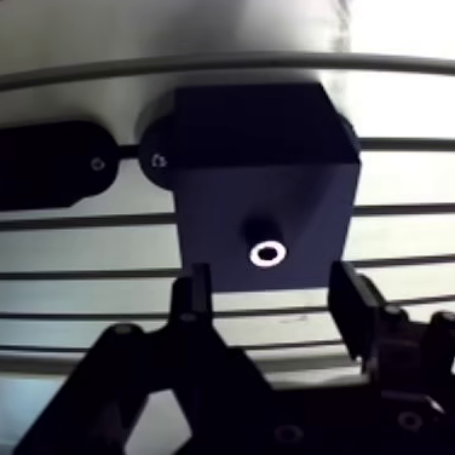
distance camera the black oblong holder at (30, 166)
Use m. 0.240 metres.
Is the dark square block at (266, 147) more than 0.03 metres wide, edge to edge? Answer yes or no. Yes.
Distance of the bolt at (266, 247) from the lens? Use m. 0.195 metres.
